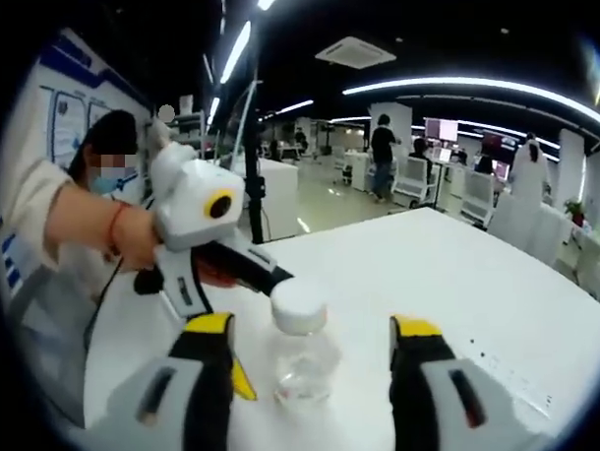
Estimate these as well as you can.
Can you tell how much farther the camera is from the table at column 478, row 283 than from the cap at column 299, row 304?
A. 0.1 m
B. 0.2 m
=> B
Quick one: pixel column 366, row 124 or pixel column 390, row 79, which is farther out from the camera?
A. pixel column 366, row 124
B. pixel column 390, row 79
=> A
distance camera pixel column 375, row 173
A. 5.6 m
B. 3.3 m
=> B
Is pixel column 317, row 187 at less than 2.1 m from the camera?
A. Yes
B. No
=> B
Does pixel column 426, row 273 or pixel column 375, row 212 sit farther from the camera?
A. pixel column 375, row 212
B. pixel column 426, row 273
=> A
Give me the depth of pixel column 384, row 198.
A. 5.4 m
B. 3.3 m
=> B
